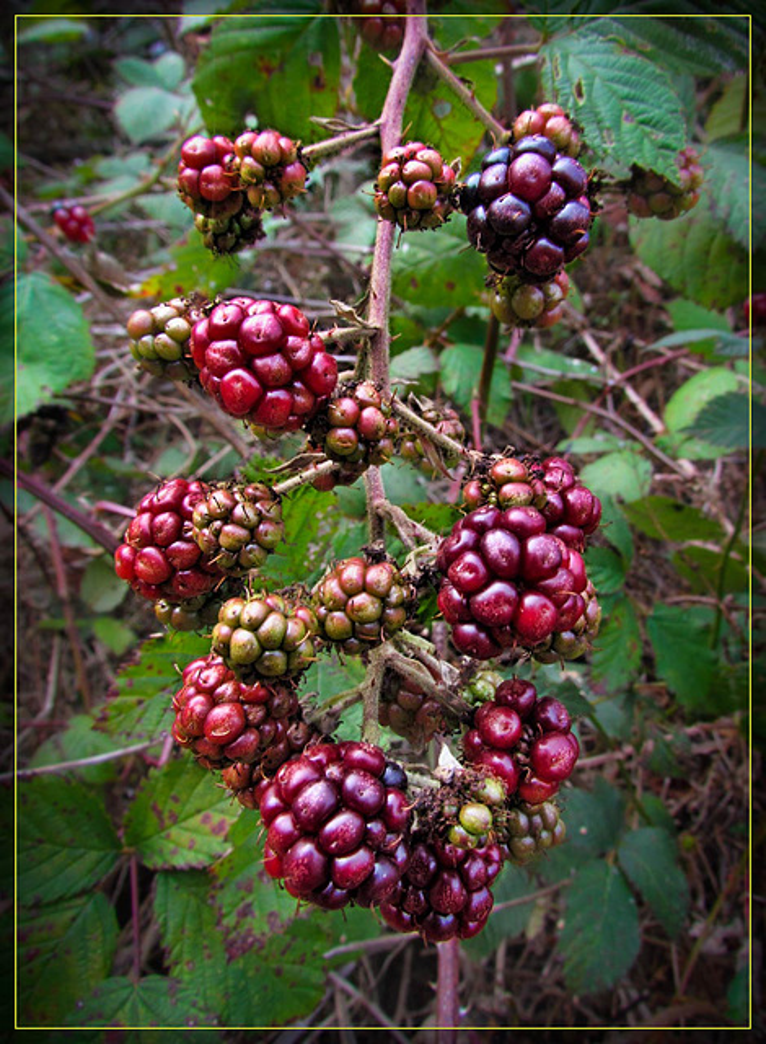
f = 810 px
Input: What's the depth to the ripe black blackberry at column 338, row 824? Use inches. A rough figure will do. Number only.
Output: 3
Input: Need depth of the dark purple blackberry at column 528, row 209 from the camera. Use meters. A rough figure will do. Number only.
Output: 0.10
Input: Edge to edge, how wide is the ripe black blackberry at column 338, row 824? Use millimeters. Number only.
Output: 17
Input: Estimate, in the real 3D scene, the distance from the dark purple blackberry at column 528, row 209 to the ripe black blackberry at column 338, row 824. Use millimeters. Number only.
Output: 76
